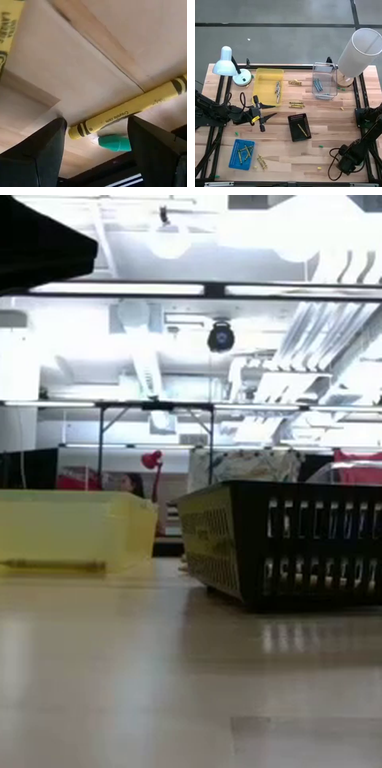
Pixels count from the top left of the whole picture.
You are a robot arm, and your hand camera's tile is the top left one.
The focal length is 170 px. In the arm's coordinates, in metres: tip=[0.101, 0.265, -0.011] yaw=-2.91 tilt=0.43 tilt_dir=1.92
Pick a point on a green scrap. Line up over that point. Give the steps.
Green scrap: at (113, 143)
Going straight down, the gripper lands at: (99, 121)
Error right in the picture ≈ 0.010 m
Error up in the picture ≈ -0.017 m
Picture right, in the arm's axes = (cos(yaw), sin(yaw)) = (cos(-2.91), sin(-2.91)) = (-0.973, -0.230)
Picture up, in the arm's axes = (-sin(yaw), cos(yaw)) = (0.230, -0.973)
Move = error right × picture right + error up × picture up = 0.010 × (-0.973, -0.230) + (-0.017) × (0.230, -0.973) = (-0.014, 0.014) m
New position = tip + move = (0.101, 0.265) + (-0.014, 0.014) = (0.087, 0.279) m
Distance to move = √((-0.014)² + 0.014²) = 0.01980 m
Lined up to begin with (within 0.02 m)? 0.01980 < 0.02, so yes
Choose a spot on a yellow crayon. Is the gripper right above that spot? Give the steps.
Yellow crayon: at (145, 103)
Going straight down, the gripper lands at: (99, 121)
Error right in the picture ≈ 0.022 m
Error up in the picture ≈ 0.024 m
Picture right, in the arm's axes = (cos(yaw), sin(yaw)) = (cos(-2.91), sin(-2.91)) = (-0.973, -0.230)
Picture up, in the arm's axes = (-sin(yaw), cos(yaw)) = (0.230, -0.973)
Move = error right × picture right + error up × picture up = 0.022 × (-0.973, -0.230) + 0.024 × (0.230, -0.973) = (-0.016, -0.028) m
New position = tip + move = (0.101, 0.265) + (-0.016, -0.028) = (0.085, 0.237) m
Distance to move = √((-0.016)² + (-0.028)²) = 0.032 m
Lined up (within 0.02 m)? 0.032 ≥ 0.02, so no
